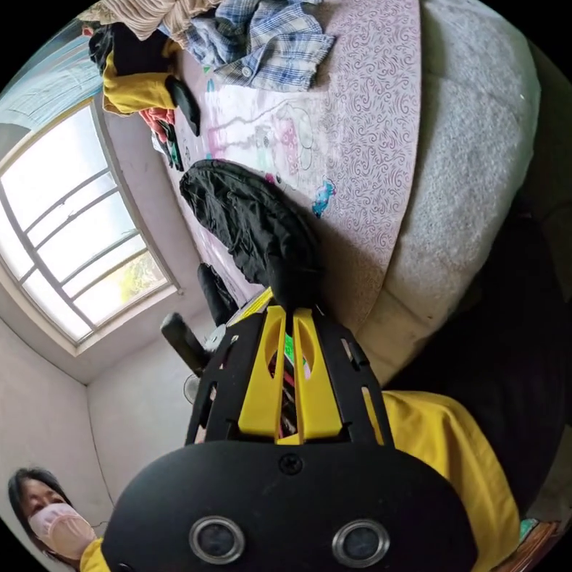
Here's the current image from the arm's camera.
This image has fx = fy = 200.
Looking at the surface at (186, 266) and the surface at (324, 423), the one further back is the surface at (186, 266).
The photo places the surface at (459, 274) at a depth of 0.4 ft.
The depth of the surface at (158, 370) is 8.6 ft.
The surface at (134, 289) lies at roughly 8.3 ft from the camera.
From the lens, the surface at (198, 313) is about 10.5 ft away.
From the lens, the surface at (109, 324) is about 7.8 ft away.
